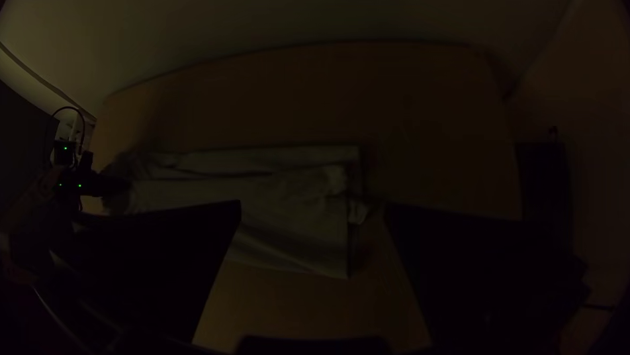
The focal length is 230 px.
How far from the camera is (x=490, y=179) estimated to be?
0.952 ft

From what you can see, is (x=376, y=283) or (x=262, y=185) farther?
(x=262, y=185)

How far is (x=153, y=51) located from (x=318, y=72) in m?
0.44

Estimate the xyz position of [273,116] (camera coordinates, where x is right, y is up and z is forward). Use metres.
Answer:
(-0.072, 0.106, 0.381)

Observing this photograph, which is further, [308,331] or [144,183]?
[144,183]

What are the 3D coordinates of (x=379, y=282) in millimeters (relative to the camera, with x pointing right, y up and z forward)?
(92, -154, 296)

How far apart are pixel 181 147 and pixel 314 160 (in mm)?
280

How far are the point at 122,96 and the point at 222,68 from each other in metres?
0.46

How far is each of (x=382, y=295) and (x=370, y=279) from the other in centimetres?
3.3

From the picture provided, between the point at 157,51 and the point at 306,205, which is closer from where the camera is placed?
the point at 306,205

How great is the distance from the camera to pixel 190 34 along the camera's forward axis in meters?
0.38

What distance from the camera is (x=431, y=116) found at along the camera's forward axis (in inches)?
12.99

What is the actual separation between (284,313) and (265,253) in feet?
0.34

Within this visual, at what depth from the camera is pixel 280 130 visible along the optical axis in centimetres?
37.2

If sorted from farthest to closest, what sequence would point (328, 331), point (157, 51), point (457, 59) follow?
point (157, 51) > point (457, 59) > point (328, 331)

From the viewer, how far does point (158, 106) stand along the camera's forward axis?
45.4cm

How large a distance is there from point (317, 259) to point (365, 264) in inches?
2.71

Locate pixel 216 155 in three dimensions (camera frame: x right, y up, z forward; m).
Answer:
(-0.175, 0.036, 0.376)

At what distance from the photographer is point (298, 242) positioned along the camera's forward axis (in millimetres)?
327

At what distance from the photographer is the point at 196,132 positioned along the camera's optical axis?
0.41 meters

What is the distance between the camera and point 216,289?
0.33 m

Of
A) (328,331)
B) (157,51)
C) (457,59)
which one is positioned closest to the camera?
(328,331)

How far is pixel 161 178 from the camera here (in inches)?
15.15
